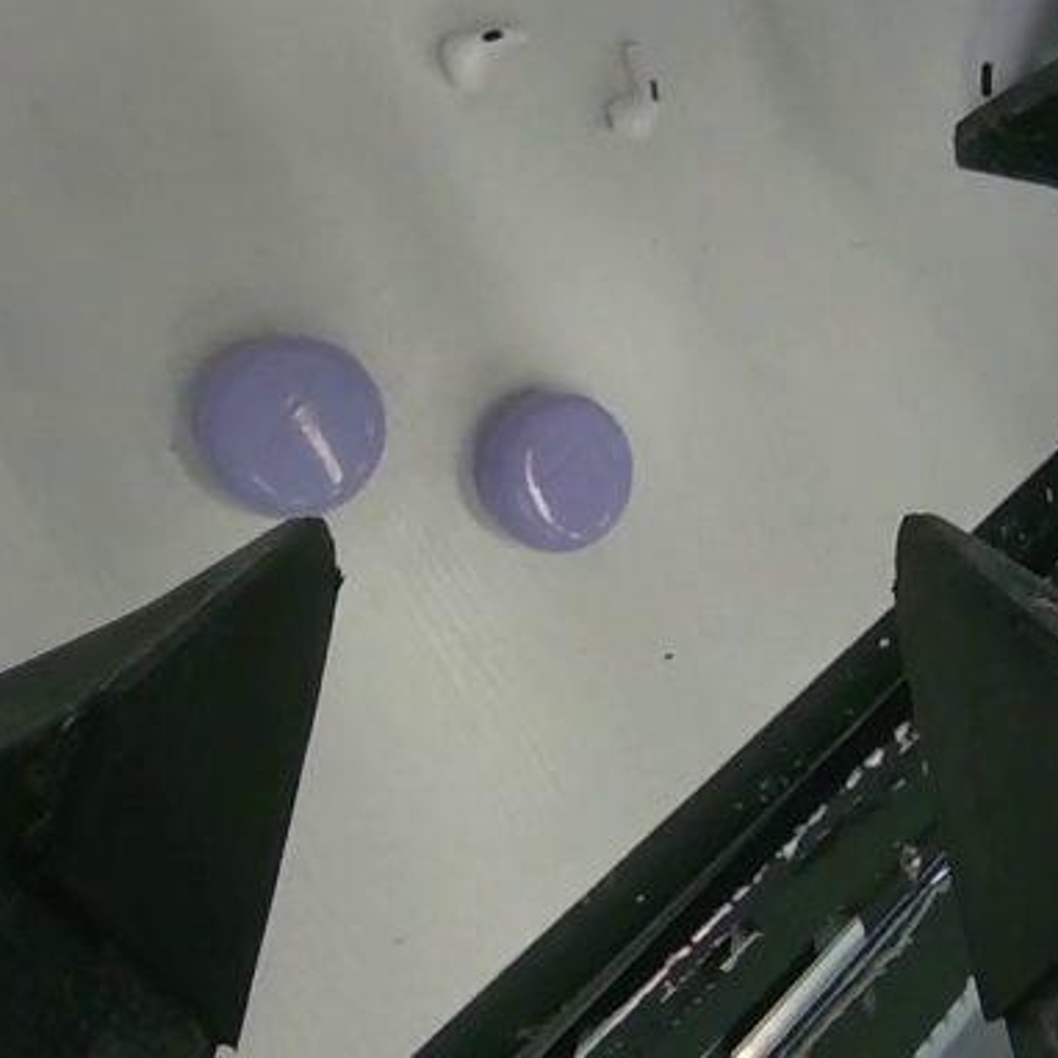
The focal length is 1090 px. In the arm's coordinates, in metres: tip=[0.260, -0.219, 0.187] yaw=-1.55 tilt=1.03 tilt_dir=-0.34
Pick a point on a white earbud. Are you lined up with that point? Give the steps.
White earbud: at (472, 48)
Where the gripper would land if it went straight down: (309, 490)
Gap right in the picture ≈ 0.049 m
Gap up in the picture ≈ 0.129 m
Picture right, in the arm's axes = (cos(yaw), sin(yaw)) = (cos(-1.55), sin(-1.55)) = (0.021, -1.000)
Picture up, in the arm's axes = (-sin(yaw), cos(yaw)) = (1.000, 0.021)
Move = gap right × picture right + gap up × picture up = 0.049 × (0.021, -1.000) + 0.129 × (1.000, 0.021) = (0.130, -0.046) m
Target = tip + move = (0.260, -0.219) + (0.130, -0.046) = (0.390, -0.265) m
Distance to move = √(0.130² + (-0.046)²) = 0.138 m
Lined up (within 0.02 m)? 0.138 ≥ 0.02, so no
